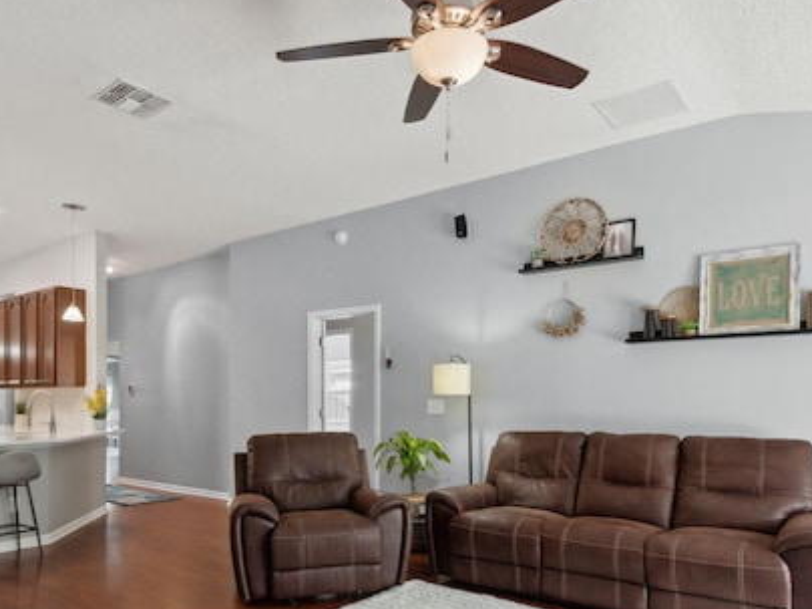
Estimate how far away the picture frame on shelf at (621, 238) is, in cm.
433.6
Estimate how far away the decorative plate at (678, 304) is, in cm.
410.5
